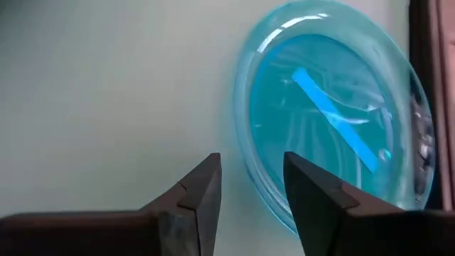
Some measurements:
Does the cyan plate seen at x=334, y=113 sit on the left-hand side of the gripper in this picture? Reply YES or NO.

NO

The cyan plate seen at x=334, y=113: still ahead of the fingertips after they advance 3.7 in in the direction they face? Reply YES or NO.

NO

